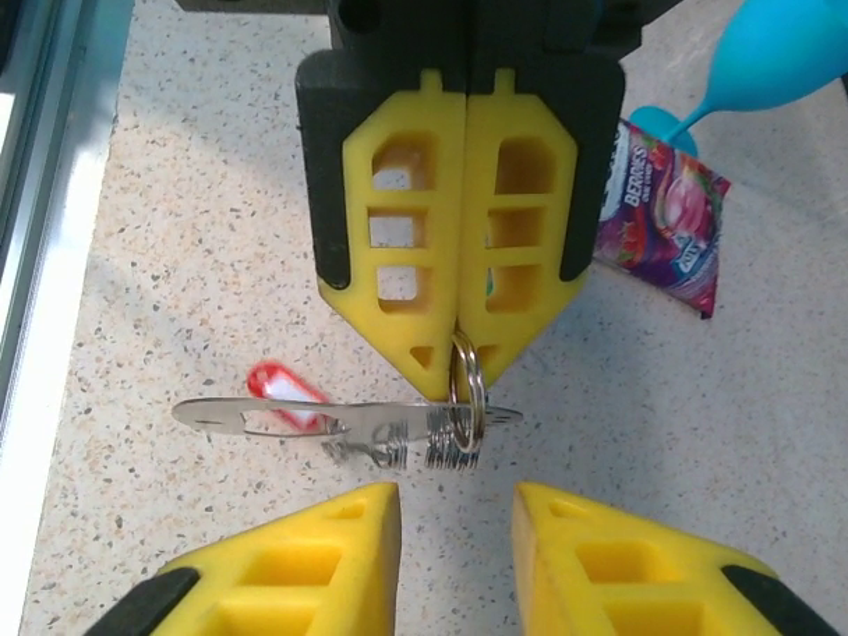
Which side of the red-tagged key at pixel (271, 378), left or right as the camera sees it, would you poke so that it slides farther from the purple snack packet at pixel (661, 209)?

right

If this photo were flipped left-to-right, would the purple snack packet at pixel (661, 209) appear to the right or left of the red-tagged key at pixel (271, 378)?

left

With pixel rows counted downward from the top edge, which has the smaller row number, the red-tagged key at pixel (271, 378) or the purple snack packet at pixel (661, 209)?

the purple snack packet

